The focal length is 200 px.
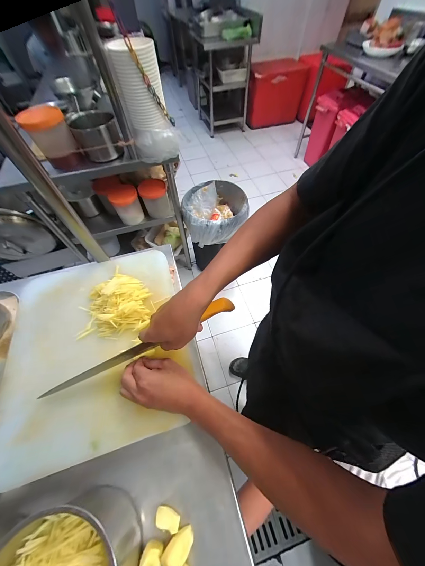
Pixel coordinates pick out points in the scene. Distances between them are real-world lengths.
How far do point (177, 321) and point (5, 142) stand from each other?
0.366 meters

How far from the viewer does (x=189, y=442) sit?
0.344 meters

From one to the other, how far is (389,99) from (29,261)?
58.14 inches

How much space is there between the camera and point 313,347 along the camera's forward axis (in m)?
0.207

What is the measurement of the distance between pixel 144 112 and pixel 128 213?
1.505 feet

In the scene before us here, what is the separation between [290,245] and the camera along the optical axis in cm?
26.7

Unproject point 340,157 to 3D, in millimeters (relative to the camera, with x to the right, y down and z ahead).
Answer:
(152, -149, 237)

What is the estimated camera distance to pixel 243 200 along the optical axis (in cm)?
113.9

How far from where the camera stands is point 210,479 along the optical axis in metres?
0.318

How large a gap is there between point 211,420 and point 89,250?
0.456 metres

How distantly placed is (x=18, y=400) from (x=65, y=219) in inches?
13.73

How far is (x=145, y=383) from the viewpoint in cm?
30.1

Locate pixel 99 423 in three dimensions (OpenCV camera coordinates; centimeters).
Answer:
(-19.2, 24.0, 34.1)

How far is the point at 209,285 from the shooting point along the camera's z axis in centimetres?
29.3

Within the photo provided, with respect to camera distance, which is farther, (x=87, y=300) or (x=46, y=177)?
(x=87, y=300)

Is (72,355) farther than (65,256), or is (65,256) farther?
(65,256)

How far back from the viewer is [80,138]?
745mm

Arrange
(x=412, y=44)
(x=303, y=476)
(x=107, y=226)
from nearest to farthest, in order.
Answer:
1. (x=303, y=476)
2. (x=107, y=226)
3. (x=412, y=44)

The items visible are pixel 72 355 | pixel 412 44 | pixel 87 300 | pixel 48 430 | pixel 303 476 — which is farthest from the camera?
pixel 412 44

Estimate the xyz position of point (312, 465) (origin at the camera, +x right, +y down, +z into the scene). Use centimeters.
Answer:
(11.7, 21.4, 23.4)

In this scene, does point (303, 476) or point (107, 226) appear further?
point (107, 226)

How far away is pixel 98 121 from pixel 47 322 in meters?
0.816

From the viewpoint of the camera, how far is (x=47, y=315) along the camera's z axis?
44.6cm
